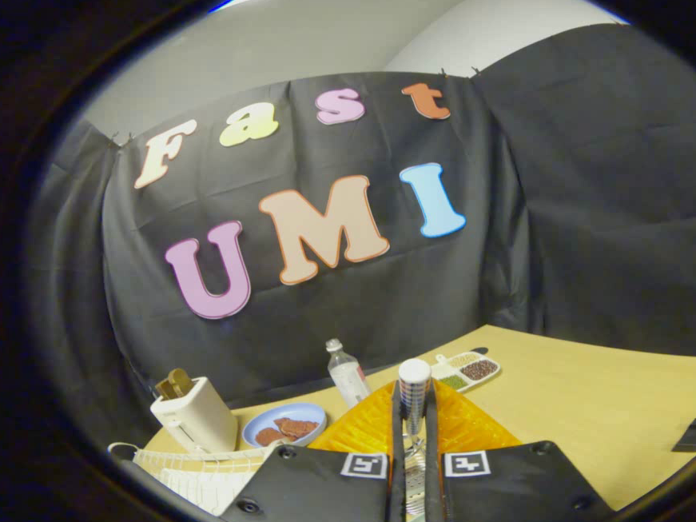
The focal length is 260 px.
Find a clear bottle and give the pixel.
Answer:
(348, 375)

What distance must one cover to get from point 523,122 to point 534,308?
3.037 ft

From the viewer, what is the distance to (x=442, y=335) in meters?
0.80

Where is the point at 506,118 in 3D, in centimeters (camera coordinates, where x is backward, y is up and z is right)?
(-84.9, 76.5, 63.8)

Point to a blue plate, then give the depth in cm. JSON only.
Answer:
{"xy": [264, 420], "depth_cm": 48.5}

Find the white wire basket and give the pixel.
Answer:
(200, 472)

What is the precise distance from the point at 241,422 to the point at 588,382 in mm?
793

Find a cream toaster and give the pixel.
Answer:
(196, 416)

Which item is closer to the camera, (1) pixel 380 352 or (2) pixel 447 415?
(2) pixel 447 415

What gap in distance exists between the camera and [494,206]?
0.89 meters

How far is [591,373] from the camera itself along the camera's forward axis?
0.846 ft

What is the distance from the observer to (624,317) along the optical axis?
501mm

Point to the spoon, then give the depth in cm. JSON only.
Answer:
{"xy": [415, 380], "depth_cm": 8.8}

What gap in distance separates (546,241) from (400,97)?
931 millimetres

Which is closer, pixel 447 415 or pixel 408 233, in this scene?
pixel 447 415

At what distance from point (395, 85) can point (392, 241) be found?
83.5 centimetres

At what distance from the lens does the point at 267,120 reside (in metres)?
0.79

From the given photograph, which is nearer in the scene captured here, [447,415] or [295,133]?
[447,415]

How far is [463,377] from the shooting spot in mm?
450

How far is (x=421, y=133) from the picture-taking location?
90.2 centimetres

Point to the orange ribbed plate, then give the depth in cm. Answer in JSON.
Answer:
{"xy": [471, 426], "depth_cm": 7.5}

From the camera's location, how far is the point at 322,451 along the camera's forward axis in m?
0.07

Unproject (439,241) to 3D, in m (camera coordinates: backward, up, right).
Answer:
(-0.857, 0.079, 0.308)
